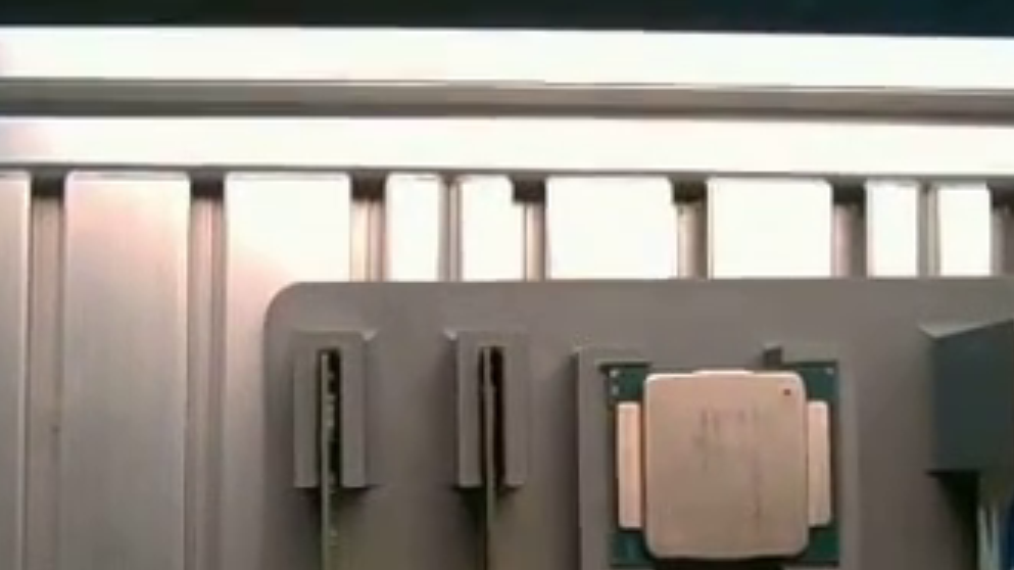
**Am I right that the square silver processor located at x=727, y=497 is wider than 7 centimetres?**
Nope

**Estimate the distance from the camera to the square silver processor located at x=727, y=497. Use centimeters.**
27.5

